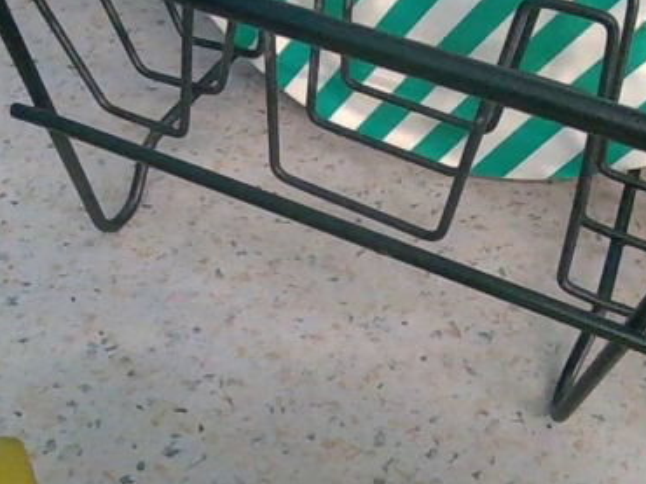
[request] Check whether the distance from the camera to the spot at pixel 357,84 is below 10cm.
[reply] No
[request] Tell me the distance from the viewpoint to the spot at pixel 142,102.
[reply] Approximately 25.9cm.
[request] what depth is the spot at pixel 461,63 at
[reply] 9.4cm from the camera.
[request] From the camera, how far is the spot at pixel 334,93?
[reply] Looks like 24.3cm.
[request] depth of the spot at pixel 491,477
[reply] Approximately 17.3cm.
